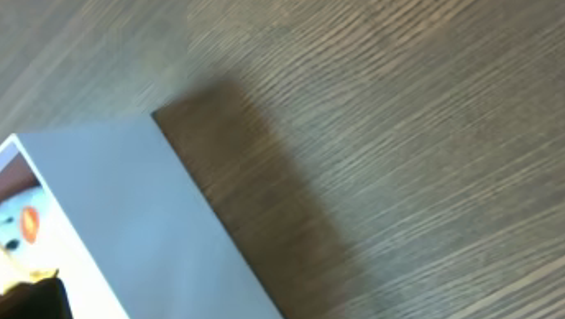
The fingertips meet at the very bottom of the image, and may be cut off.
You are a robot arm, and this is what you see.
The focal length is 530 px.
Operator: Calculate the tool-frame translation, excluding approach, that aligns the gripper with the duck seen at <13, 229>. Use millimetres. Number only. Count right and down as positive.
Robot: [-171, 100]
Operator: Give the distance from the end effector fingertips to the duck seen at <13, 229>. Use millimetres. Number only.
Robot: 250
